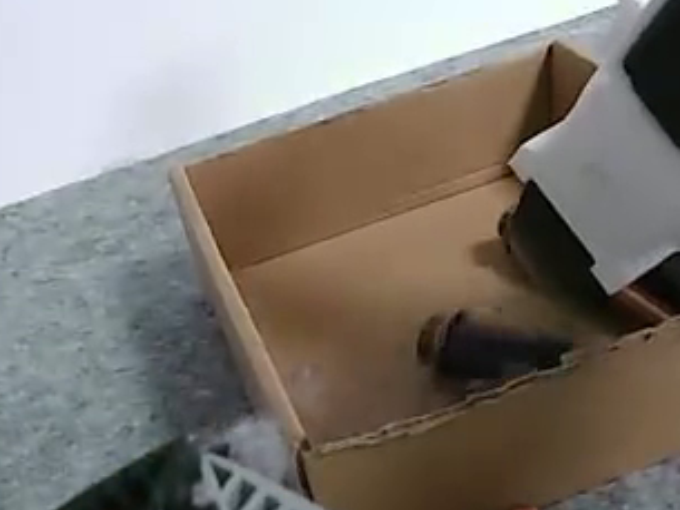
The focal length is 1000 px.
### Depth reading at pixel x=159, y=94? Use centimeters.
around 46.1 centimeters

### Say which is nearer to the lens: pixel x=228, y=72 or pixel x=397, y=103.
pixel x=397, y=103

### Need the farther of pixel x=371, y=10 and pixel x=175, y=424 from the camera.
pixel x=371, y=10

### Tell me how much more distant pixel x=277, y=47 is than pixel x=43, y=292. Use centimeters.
around 7.8 centimeters

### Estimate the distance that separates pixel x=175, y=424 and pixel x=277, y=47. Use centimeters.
around 21.7 centimeters

